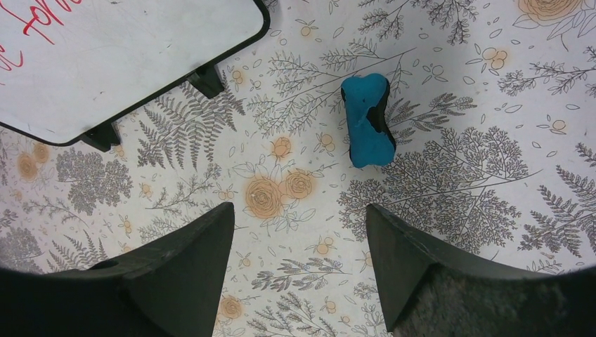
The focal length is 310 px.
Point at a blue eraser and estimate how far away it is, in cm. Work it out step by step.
Location: (365, 90)
Edge pixels: (364, 76), (373, 164)
Size in the image = √((373 − 364)² + (164 − 76)²) = 88 px
True size ≈ 7.0 cm
Depth = focal length × true size / size in the image = 310 × 7.0 / 88 = 24.7 cm
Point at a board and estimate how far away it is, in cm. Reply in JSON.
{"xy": [93, 53], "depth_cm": 25.1}
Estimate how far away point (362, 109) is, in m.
0.238
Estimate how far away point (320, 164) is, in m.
0.284
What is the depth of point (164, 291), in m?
0.075
